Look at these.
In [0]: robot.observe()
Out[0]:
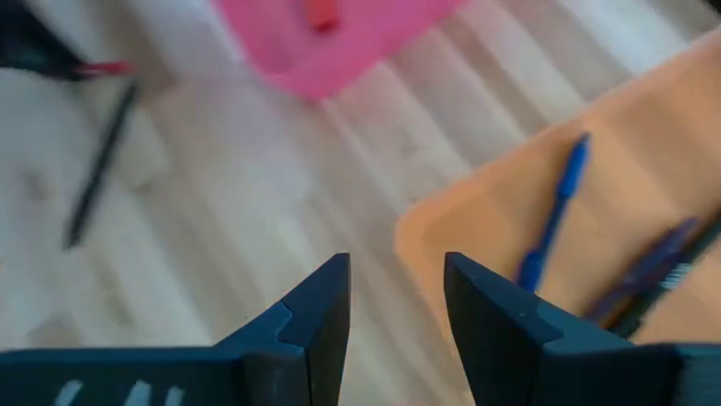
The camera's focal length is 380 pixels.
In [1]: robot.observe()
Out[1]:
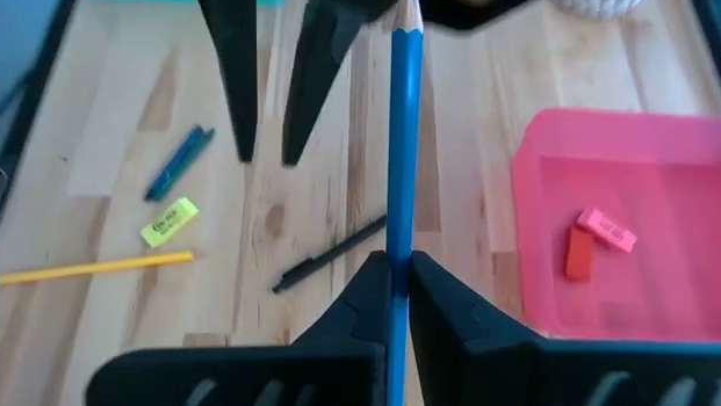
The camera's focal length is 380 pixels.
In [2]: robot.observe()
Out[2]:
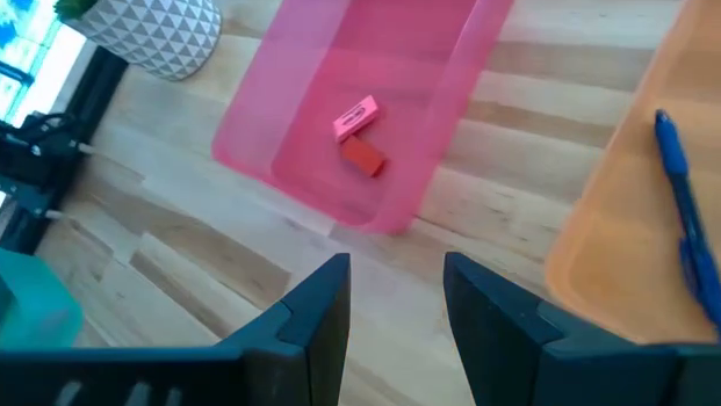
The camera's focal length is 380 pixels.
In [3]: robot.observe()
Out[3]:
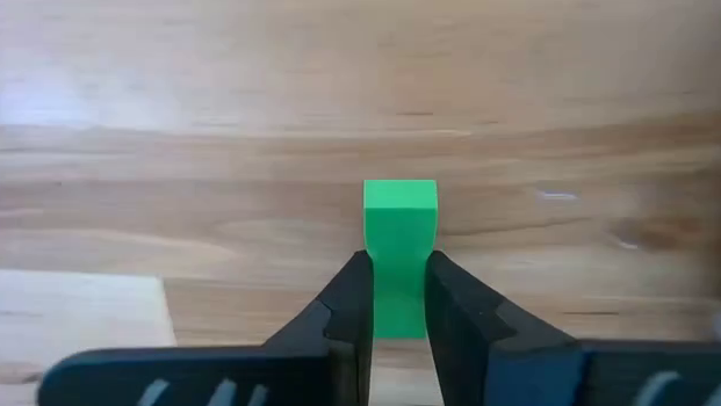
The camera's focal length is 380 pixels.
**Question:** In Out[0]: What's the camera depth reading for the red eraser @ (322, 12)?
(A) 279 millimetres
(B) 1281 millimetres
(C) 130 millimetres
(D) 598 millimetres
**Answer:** (A) 279 millimetres

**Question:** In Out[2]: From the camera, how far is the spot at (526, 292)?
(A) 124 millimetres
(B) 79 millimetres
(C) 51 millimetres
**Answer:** (B) 79 millimetres

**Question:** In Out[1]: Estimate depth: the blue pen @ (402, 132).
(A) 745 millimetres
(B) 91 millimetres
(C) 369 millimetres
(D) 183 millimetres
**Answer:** (B) 91 millimetres

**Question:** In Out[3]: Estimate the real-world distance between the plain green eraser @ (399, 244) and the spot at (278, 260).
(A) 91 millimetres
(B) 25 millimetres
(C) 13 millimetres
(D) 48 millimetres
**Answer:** (D) 48 millimetres

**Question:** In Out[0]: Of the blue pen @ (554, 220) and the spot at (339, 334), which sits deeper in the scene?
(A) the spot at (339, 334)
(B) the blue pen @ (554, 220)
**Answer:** (B) the blue pen @ (554, 220)

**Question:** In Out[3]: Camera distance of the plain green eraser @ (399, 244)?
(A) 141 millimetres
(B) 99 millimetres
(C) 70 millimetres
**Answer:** (B) 99 millimetres

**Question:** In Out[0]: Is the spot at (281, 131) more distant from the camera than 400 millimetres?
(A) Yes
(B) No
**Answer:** (B) No

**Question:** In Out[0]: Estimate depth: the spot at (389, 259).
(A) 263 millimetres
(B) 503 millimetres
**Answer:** (A) 263 millimetres

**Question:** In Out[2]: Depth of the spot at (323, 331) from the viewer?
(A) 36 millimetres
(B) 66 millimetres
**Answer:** (B) 66 millimetres

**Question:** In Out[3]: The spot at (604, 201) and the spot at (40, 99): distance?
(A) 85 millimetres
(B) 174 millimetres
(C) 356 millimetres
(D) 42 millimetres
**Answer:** (B) 174 millimetres

